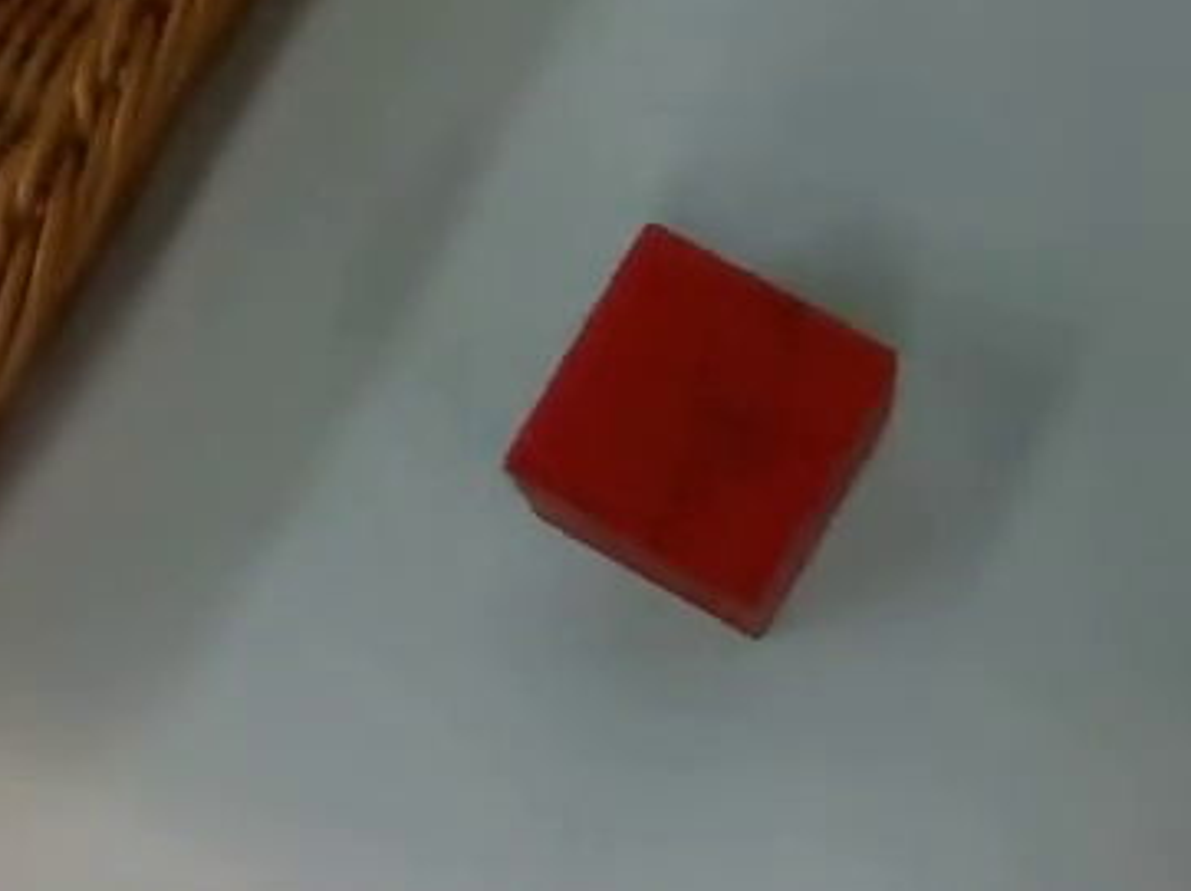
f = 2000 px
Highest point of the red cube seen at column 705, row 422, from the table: 4.9 centimetres
